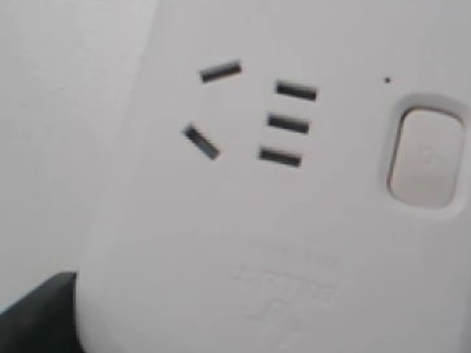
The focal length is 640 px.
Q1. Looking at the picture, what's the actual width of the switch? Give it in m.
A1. 0.012 m.

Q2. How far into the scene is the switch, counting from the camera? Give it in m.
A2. 0.112 m.

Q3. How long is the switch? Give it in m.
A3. 0.018 m.

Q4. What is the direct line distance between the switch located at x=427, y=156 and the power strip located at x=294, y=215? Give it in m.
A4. 0.026 m.

